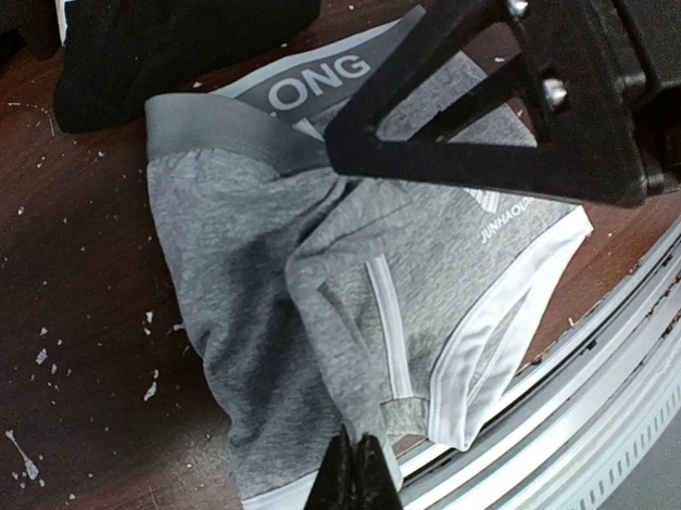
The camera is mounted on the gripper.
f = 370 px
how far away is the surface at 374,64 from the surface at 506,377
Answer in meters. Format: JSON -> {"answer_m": 0.194}
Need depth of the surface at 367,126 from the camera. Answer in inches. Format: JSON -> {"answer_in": 3.6}
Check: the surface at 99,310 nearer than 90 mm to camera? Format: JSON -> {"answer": false}
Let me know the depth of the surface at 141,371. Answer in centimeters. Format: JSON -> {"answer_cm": 15.4}
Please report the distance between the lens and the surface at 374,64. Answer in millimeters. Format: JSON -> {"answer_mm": 194}
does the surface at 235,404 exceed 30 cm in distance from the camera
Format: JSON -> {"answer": false}
